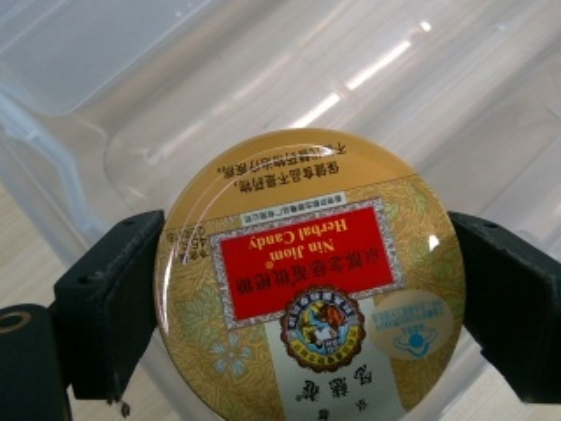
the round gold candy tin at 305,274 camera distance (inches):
3.2
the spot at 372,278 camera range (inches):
3.2
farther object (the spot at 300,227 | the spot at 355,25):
spot at 355,25
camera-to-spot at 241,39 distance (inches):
9.1
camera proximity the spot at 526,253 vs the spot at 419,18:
spot at 526,253
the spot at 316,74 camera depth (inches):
8.9
